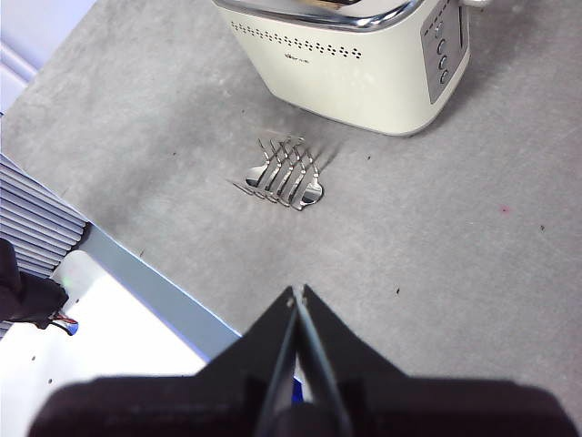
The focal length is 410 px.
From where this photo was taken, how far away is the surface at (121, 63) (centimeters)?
Approximately 76 cm.
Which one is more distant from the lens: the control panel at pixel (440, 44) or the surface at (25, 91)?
That would be the surface at (25, 91).
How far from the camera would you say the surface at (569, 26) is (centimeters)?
46 cm, roughly.
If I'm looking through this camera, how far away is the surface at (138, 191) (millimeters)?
It's about 613 mm away.
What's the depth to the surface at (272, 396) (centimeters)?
About 8 cm.
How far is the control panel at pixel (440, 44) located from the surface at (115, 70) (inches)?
I'd say 24 in.
